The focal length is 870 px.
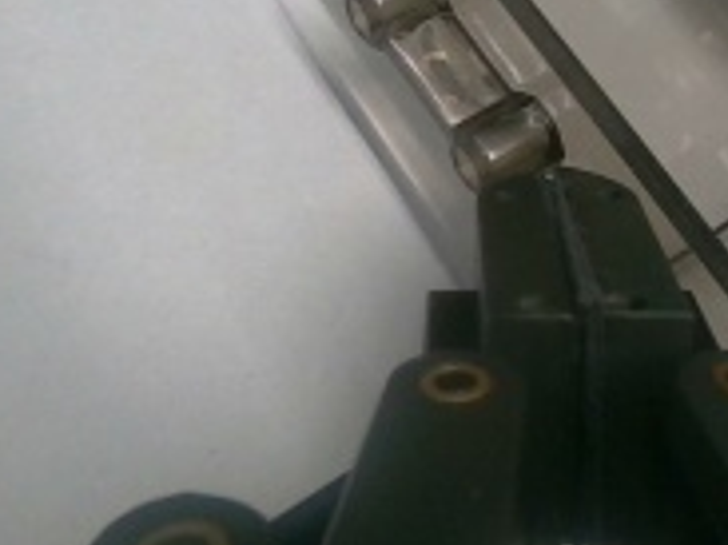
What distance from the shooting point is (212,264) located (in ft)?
0.380

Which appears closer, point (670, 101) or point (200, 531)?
point (200, 531)

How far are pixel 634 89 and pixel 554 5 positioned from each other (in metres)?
0.019

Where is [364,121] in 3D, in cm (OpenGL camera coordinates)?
(0.0, 2.0, -11.5)

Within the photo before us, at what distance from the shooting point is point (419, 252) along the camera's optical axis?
111 mm

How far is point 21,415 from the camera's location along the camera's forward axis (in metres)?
0.109

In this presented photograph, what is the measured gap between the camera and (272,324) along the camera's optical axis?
114 millimetres

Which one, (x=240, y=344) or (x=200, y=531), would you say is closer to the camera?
(x=200, y=531)

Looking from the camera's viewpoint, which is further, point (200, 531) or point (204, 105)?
point (204, 105)

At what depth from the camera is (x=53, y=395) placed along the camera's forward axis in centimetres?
11.0

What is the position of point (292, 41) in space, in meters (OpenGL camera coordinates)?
(-0.010, 0.034, -0.127)

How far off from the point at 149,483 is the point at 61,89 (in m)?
0.054

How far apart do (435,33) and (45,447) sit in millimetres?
66

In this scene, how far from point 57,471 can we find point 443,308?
0.051 m

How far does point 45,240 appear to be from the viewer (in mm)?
116

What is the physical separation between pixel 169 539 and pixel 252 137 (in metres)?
0.071

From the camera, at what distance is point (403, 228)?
0.111 meters

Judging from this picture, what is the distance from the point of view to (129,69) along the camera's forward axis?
124 mm

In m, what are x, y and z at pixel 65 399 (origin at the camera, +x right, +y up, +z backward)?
(-0.035, -0.015, -0.110)

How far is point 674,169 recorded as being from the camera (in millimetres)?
125
